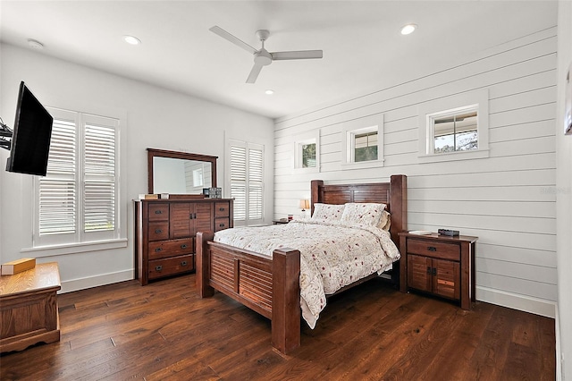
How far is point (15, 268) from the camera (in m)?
2.709
